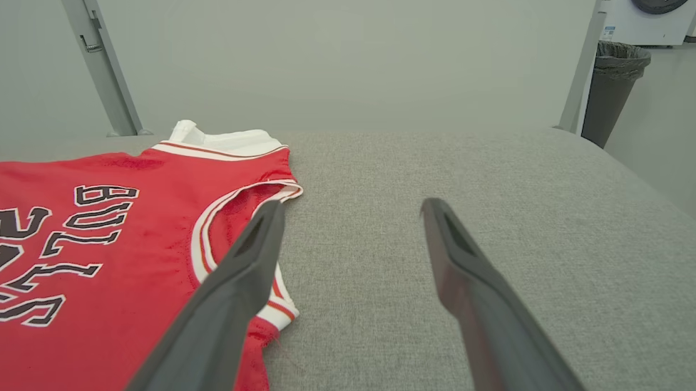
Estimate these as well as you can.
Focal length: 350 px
1. is the point at (591, 258) nearer to camera compared to the point at (595, 370)
Format: JSON
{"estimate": false}
2. Locate a slanting metal post and estimate the distance from the camera (centimeters). Format: JSON
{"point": [88, 33], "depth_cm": 65}
3. distance camera the dark bin
(in centimeters) A rough figure will do. Format: JSON
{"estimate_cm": 105}
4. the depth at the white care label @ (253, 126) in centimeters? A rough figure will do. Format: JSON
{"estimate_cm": null}
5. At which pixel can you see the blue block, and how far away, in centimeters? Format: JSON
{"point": null, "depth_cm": null}
6. If you stretched a string from the point at (110, 250) straight to the point at (46, 303), how long would it be in centimeters? A rough figure will do. Format: JSON
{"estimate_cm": 5}
